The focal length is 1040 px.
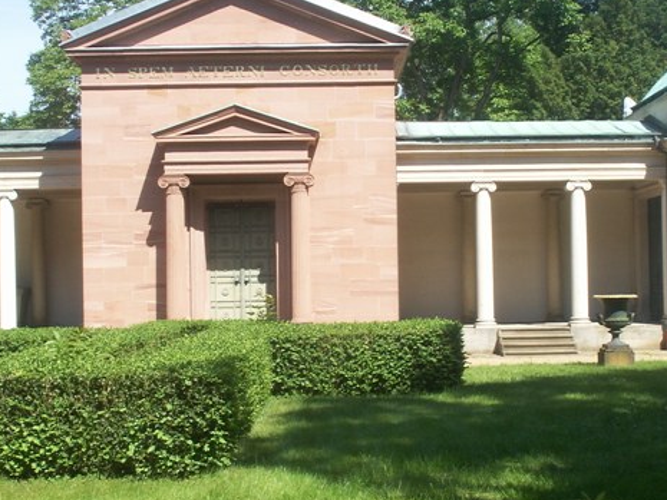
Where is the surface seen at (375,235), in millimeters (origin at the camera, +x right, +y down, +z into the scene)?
(891, -307, 22238)

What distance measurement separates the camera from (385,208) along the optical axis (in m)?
22.3

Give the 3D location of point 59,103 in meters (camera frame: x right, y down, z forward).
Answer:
(-11.88, -6.36, 46.13)

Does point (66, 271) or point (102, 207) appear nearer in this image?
point (102, 207)

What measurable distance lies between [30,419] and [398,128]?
1859 cm

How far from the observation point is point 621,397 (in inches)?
556

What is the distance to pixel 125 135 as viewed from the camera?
74.4ft

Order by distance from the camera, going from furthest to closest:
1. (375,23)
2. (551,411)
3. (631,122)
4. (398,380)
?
(631,122)
(375,23)
(398,380)
(551,411)

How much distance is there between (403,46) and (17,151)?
10095mm

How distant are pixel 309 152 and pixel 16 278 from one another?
10.9 metres

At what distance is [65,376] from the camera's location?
32.7 feet

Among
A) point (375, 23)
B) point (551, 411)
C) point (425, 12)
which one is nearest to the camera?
point (551, 411)

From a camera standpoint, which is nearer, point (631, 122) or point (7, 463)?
point (7, 463)

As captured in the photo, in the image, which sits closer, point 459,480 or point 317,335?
point 459,480

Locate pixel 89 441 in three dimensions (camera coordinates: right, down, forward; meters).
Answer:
(-2.26, 1.78, 9.80)

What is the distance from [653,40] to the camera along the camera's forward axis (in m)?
49.1

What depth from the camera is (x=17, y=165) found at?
26.2 m

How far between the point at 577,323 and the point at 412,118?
2408 cm

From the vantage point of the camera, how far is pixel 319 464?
9953 millimetres

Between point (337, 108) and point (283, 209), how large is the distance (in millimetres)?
2500

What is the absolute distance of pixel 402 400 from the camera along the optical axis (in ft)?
49.1

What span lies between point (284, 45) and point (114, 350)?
11.3 metres

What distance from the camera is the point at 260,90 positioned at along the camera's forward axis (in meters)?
22.6
